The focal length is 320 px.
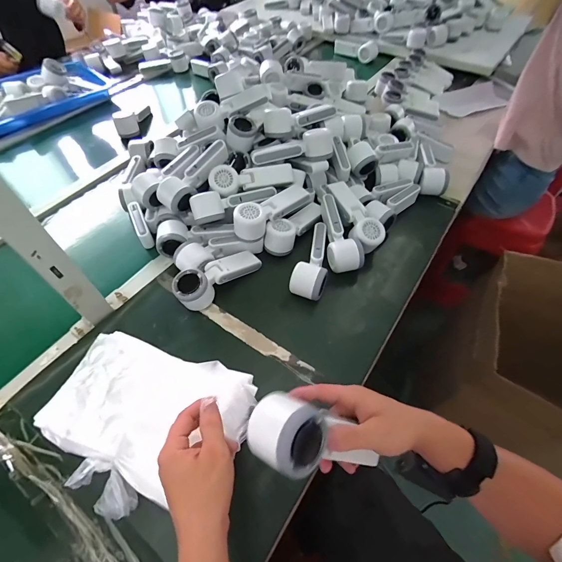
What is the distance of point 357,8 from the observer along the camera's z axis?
4.026ft

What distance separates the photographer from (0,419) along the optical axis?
45.1 cm

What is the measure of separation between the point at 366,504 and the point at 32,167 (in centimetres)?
127.3

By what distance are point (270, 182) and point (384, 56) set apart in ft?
2.793

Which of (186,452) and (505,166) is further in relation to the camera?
(505,166)

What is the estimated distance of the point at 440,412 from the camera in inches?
33.36

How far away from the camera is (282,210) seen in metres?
0.610

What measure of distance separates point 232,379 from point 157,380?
10.1 cm

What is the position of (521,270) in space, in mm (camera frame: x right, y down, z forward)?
(646, -27, 866)

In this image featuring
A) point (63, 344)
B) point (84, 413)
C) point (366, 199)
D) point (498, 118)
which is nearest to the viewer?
point (84, 413)

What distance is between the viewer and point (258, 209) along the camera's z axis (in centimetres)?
57.8

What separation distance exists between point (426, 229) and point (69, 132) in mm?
1127

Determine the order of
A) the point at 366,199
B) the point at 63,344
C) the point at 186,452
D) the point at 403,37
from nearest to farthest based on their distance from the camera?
the point at 186,452
the point at 63,344
the point at 366,199
the point at 403,37

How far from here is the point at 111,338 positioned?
1.536 ft

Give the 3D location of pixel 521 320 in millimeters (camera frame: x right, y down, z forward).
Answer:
(763, 124, 1021)

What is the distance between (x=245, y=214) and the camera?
0.573 meters

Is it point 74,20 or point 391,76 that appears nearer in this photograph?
point 391,76

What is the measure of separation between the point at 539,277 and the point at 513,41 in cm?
91.8

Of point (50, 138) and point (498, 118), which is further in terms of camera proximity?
point (50, 138)

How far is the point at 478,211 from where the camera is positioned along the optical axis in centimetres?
100.3

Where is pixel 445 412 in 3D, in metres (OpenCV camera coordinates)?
(0.422, 0.337, 0.826)

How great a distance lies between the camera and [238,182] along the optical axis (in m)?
0.631

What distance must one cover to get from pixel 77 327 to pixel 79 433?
211 millimetres
